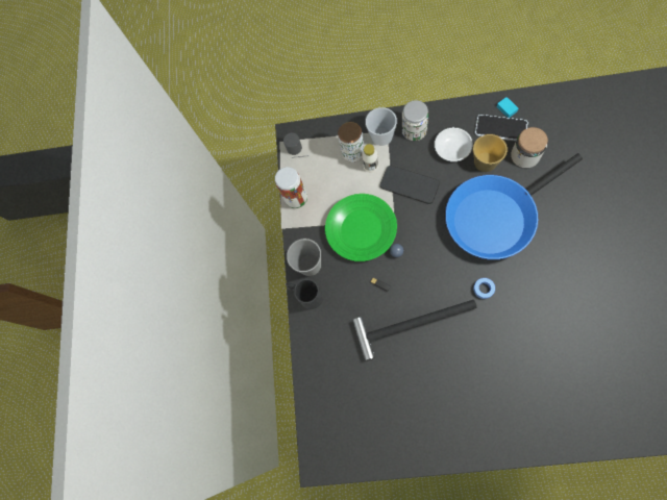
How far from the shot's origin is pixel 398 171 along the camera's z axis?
5.022 ft

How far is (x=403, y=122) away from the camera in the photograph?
149.6 centimetres

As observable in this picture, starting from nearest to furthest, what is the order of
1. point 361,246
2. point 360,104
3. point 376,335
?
point 376,335 < point 361,246 < point 360,104

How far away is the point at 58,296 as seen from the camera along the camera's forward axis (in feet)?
8.371

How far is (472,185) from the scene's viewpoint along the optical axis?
4.832 feet

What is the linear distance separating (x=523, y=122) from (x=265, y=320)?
1.321 meters

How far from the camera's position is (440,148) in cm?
153.6

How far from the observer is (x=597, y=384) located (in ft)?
4.300

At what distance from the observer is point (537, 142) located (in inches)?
55.54

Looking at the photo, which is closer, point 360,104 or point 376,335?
point 376,335

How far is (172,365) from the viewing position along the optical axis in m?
1.268

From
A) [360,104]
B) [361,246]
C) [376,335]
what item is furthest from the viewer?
[360,104]

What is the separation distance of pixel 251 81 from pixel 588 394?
219.6 cm

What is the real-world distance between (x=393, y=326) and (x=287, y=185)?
1.522ft

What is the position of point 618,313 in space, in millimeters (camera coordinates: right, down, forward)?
(727, 161, 1354)

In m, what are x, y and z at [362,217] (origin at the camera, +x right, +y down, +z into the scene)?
(0.081, -0.093, 1.507)

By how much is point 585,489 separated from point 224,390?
1.462 metres

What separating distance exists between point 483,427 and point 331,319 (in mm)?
467

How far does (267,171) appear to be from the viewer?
261.7cm

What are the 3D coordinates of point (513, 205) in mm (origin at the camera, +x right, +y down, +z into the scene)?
(496, -122, 1465)

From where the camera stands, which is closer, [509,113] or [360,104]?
[509,113]

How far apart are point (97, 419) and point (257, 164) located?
1857 mm
